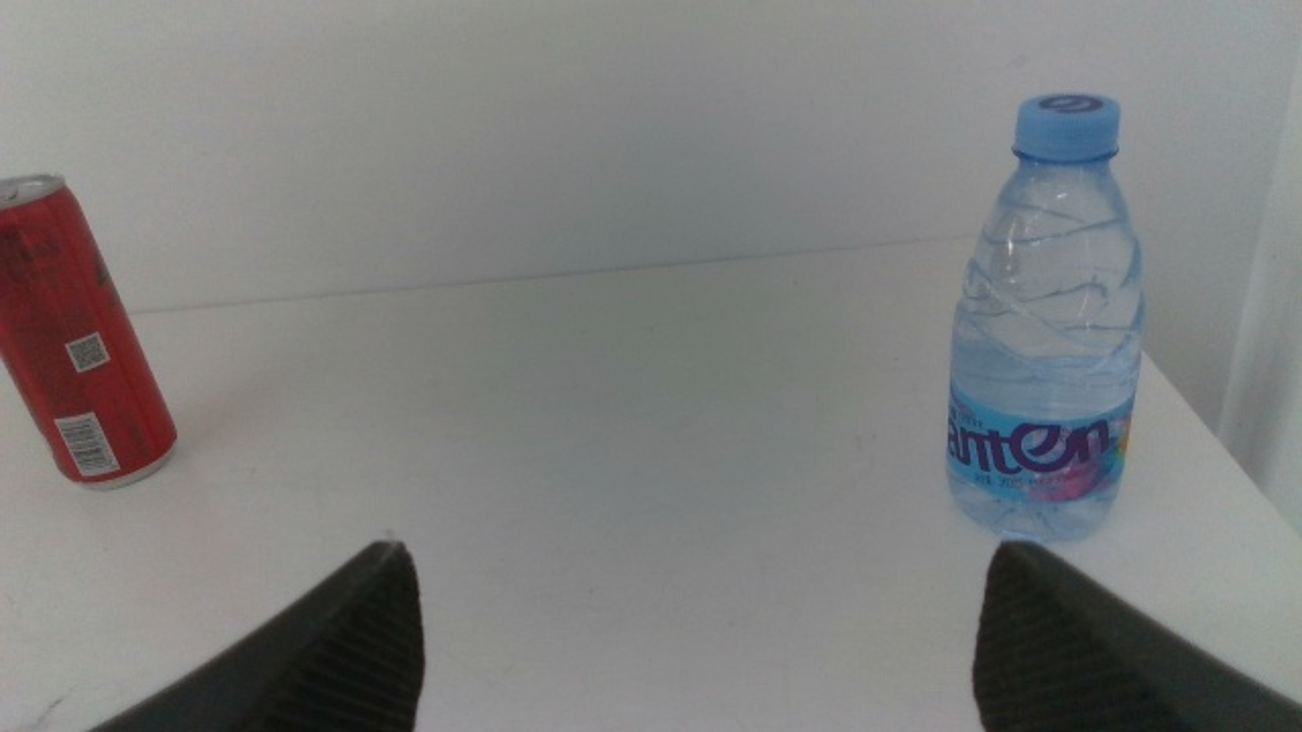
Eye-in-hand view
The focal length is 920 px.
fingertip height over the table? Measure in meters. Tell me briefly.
I'd estimate 0.164 metres.

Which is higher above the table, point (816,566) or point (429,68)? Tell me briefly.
It's point (429,68).

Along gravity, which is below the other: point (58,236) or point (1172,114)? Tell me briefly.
It's point (1172,114).

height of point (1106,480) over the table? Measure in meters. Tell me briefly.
Its height is 0.032 metres.

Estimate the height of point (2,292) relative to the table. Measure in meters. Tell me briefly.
Its height is 0.105 metres.

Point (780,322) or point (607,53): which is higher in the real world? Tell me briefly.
Point (607,53) is higher.

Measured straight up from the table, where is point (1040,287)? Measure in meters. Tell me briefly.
Its height is 0.109 metres.

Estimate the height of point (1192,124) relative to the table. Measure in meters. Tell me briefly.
It's 0.067 metres up.

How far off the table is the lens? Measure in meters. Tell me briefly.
The camera is at 0.250 metres.

